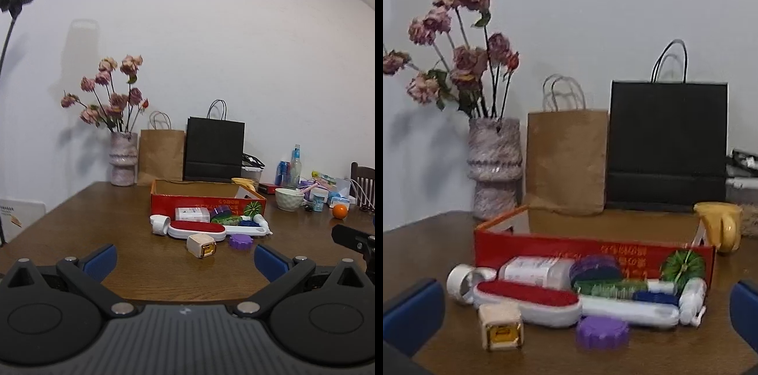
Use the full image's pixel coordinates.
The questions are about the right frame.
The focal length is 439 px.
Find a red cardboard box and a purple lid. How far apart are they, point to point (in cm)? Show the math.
Red cardboard box: pixel (591, 246), depth ≈ 56.8 cm
Purple lid: pixel (602, 332), depth ≈ 41.2 cm
Difference across the image ≈ 6.4 cm
Depth difference = 56.8 − 41.2 = 15.6 cm
Straight-line distance = √(difference across the image² + depth difference²) = √(6.4² + 15.6²) = 16.9 cm
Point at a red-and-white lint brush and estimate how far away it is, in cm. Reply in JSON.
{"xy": [529, 299], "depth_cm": 46.7}
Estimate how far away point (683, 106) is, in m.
0.90
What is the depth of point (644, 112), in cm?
92.0
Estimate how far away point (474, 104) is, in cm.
99.7
